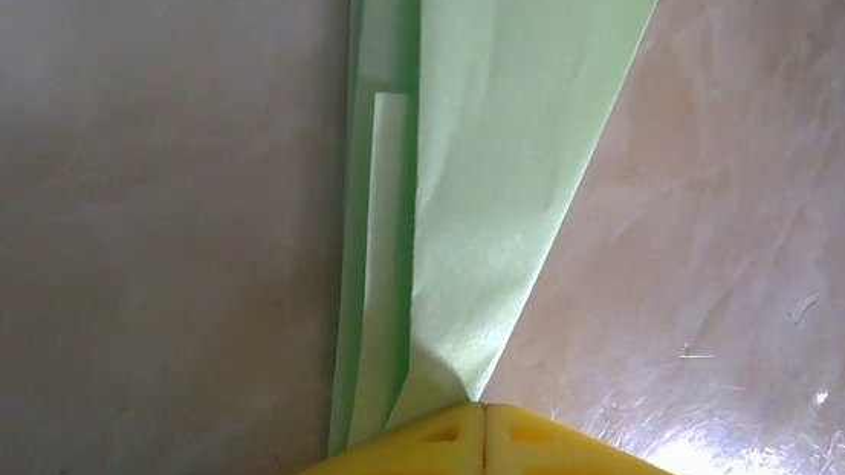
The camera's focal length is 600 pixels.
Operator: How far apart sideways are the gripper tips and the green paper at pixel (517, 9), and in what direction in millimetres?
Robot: 4 millimeters right.
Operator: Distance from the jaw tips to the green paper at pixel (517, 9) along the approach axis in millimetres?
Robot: Roughly 19 millimeters.
